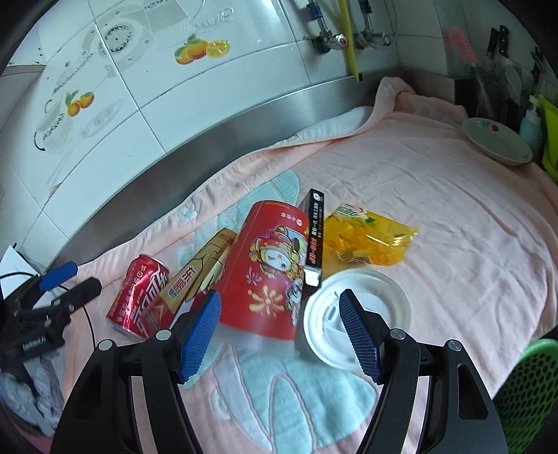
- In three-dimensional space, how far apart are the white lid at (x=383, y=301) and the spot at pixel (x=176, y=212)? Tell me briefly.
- Best guess: 359 millimeters.
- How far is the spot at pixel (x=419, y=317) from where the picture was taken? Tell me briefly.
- Its depth is about 157 millimeters.
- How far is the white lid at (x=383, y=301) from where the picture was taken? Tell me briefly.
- The depth is 180 millimeters.
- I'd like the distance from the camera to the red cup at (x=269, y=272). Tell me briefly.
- Its depth is about 146 millimeters.
